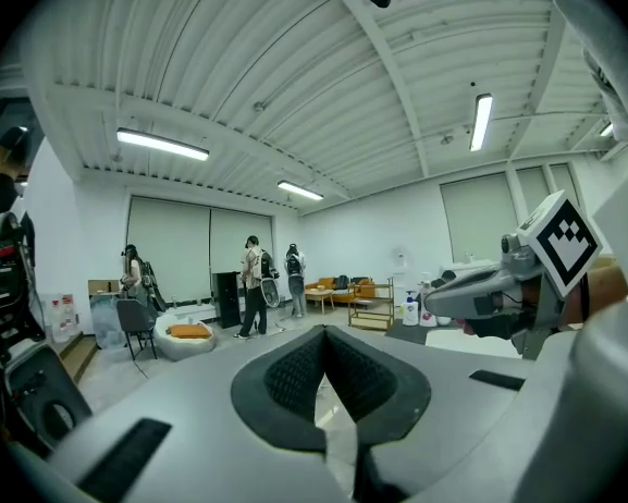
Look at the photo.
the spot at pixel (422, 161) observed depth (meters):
2.42
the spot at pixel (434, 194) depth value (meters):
3.01
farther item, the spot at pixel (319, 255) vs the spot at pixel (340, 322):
spot at pixel (319, 255)
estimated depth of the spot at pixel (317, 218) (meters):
5.05
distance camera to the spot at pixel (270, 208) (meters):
4.63
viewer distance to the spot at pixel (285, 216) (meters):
5.04
